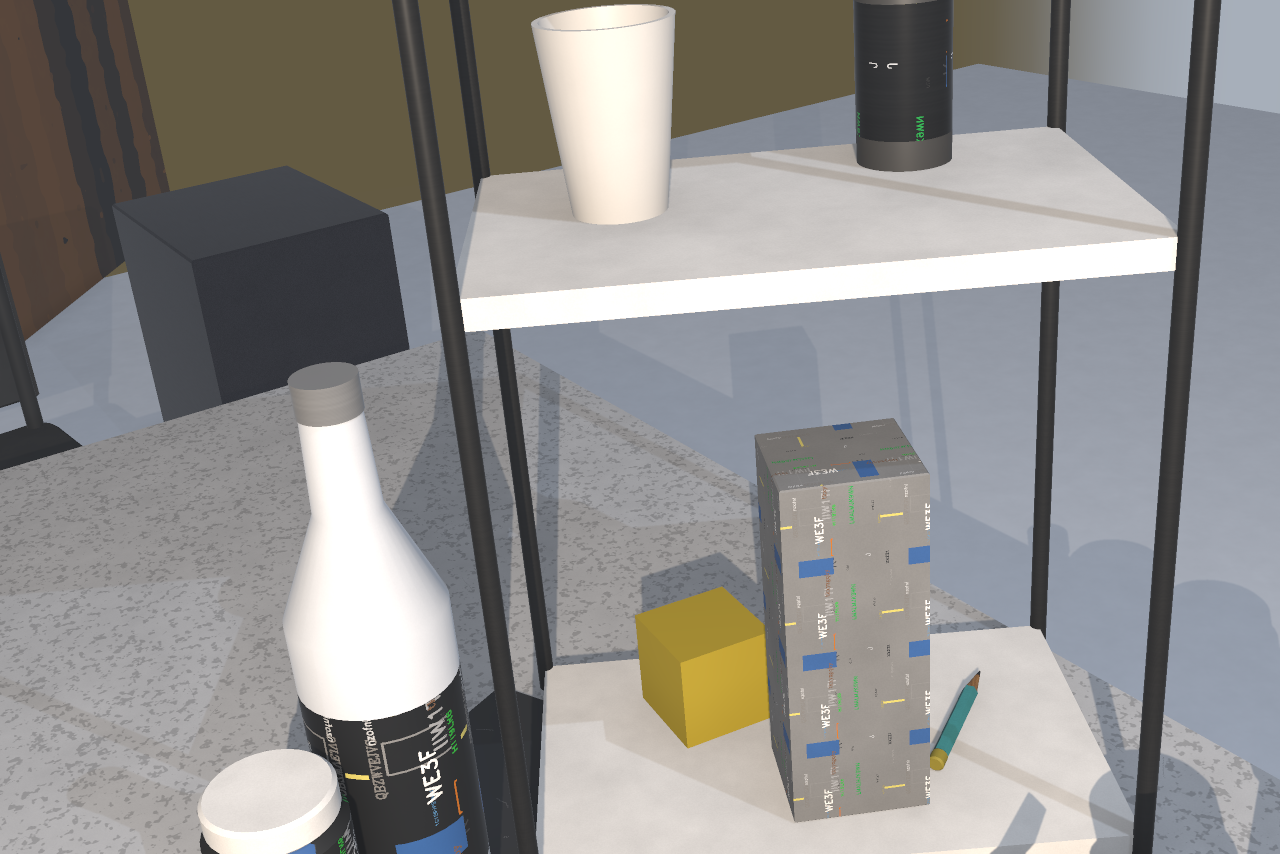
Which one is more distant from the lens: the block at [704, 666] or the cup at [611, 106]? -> the block
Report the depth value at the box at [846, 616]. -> 724 millimeters
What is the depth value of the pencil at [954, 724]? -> 824 millimeters
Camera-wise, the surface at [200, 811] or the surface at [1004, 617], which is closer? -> the surface at [200, 811]
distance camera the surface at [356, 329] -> 2810 millimeters
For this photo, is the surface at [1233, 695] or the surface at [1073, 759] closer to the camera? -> the surface at [1073, 759]
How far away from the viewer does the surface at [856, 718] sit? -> 750 millimeters
